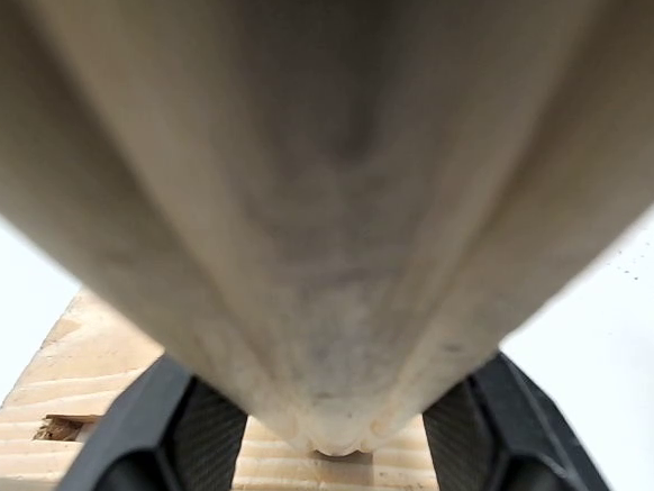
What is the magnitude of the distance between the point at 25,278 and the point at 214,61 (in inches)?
13.17

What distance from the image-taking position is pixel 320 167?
31 mm

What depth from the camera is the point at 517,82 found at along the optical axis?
27 millimetres

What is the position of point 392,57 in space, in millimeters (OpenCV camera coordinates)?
(5, -15, 28)

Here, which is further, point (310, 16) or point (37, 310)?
point (37, 310)

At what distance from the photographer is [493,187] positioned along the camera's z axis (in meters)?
0.034

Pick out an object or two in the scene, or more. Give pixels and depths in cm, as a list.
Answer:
- leg [316, 196]: 3.3 cm

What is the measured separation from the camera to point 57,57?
2.9 cm

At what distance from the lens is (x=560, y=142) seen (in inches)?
1.16

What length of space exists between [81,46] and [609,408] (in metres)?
0.242

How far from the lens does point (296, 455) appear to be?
11.8 cm

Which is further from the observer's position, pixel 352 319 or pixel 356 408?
pixel 356 408

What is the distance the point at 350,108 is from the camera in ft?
0.095

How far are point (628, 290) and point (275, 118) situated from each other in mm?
283

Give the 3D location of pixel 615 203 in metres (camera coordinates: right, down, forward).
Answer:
(0.028, -0.004, 0.034)

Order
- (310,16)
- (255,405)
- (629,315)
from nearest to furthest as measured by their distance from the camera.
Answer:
(310,16), (255,405), (629,315)

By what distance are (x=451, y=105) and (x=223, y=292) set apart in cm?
3.5

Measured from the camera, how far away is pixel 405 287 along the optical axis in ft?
0.139
